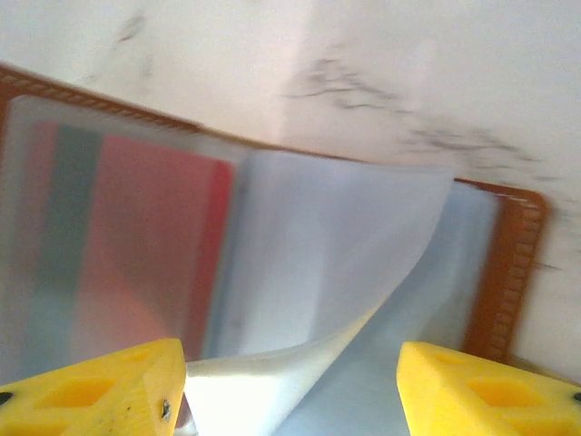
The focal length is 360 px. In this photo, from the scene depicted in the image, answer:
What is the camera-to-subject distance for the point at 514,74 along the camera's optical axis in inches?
3.56

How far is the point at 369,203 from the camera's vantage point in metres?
0.10

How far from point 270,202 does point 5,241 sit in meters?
0.07

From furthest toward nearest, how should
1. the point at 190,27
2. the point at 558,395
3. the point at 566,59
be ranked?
1. the point at 190,27
2. the point at 566,59
3. the point at 558,395

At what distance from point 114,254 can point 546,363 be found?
0.12 m

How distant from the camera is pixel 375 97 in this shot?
10.4 centimetres

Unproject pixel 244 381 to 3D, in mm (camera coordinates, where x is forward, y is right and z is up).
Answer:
(106, -14, -48)

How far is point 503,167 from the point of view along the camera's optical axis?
92 millimetres

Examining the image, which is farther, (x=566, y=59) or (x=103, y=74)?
(x=103, y=74)

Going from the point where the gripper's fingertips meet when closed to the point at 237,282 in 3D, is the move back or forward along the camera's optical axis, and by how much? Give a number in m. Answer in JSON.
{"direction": "forward", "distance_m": 0.024}

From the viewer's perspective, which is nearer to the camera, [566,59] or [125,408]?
[125,408]

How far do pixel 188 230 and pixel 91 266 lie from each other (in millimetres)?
28

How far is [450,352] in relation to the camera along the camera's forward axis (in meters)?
0.08

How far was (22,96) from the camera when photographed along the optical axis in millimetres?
87

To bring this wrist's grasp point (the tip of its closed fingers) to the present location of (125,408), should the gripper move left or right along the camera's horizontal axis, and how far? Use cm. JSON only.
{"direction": "left", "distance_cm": 3.0}

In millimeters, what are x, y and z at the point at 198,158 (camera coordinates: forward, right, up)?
(108, -28, 19)

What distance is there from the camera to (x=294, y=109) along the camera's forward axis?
114 mm

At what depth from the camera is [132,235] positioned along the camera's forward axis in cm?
10.2

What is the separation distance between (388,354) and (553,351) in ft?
0.13

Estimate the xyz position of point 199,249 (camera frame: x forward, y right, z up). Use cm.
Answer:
(11.2, -2.8, -0.9)

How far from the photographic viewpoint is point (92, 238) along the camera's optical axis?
9.8cm

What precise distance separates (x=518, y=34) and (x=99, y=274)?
0.420ft

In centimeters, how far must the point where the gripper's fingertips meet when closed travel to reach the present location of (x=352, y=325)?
2.1

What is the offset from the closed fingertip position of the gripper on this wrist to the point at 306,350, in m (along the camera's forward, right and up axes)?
(0.012, 0.004, -0.002)

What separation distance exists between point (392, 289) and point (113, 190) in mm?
83

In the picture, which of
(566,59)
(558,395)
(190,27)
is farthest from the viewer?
(190,27)
